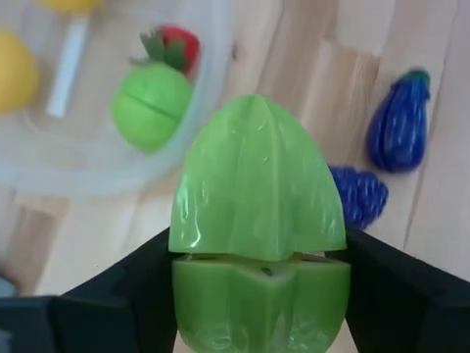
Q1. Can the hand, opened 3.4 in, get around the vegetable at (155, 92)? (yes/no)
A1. Yes.

